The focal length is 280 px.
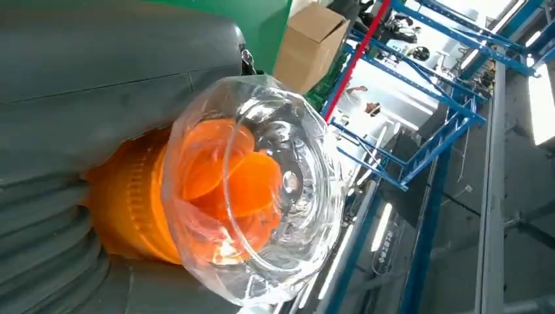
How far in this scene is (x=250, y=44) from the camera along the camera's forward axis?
24.02 inches
